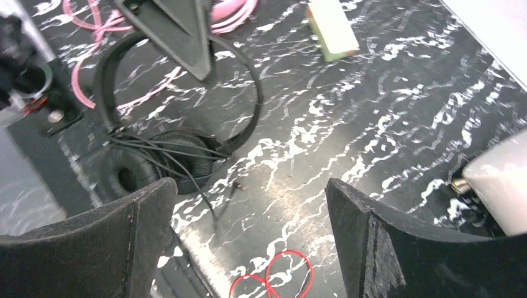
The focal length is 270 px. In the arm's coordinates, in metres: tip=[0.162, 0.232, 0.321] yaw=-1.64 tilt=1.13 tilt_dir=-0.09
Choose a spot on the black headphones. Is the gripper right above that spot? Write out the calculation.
Black headphones: pixel (178, 154)
Going straight down, the gripper lands at: (248, 209)
Gap right in the image ≈ -0.065 m
Gap up in the image ≈ 0.040 m
Image right, in the arm's axes = (cos(yaw), sin(yaw)) = (cos(-1.64), sin(-1.64)) = (-0.069, -0.998)
Image up, in the arm's axes = (-sin(yaw), cos(yaw)) = (0.998, -0.069)
Move = gap right × image right + gap up × image up = -0.065 × (-0.069, -0.998) + 0.040 × (0.998, -0.069) = (0.044, 0.062) m
Goal = tip + move = (0.162, 0.232) + (0.044, 0.062) = (0.206, 0.294) m
Distance to move = √(0.044² + 0.062²) = 0.076 m
Lined up (within 0.02 m)? 0.076 ≥ 0.02, so no
